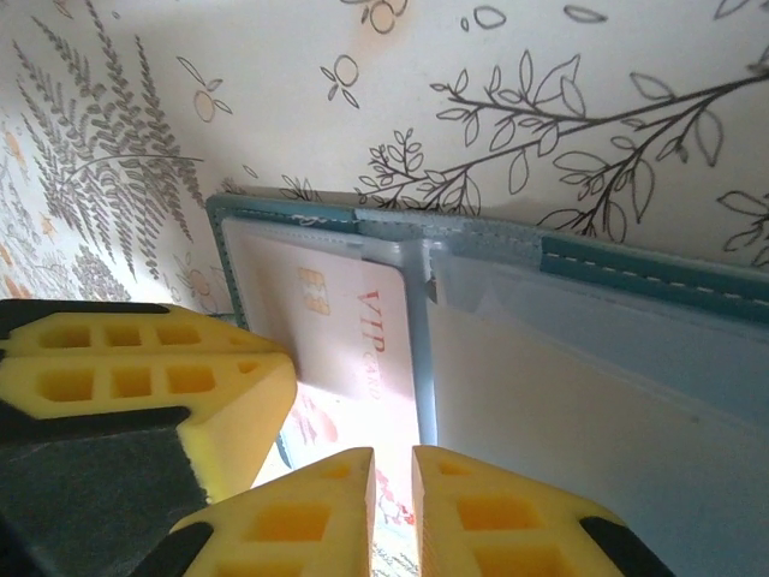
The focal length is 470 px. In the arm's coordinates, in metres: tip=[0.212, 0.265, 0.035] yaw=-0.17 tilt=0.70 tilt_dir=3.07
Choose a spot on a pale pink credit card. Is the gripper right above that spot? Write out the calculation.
Pale pink credit card: pixel (343, 325)
Spot straight below the gripper: (440, 419)
Error right in the image ~ -0.028 m
Error up in the image ~ 0.014 m
Image right, in the arm's axes = (cos(yaw), sin(yaw)) = (cos(-0.17), sin(-0.17)) = (0.986, -0.169)
Image up, in the arm's axes = (-sin(yaw), cos(yaw)) = (0.169, 0.986)
Move = error right * image right + error up * image up = -0.028 * (0.986, -0.169) + 0.014 * (0.169, 0.986) = (-0.025, 0.019) m
Goal = tip + move = (0.212, 0.265) + (-0.025, 0.019) = (0.187, 0.284) m
Length of the move = sqrt((-0.025)**2 + 0.019**2) = 0.031 m
Lined up (within 0.02 m)? 0.031 >= 0.02, so no
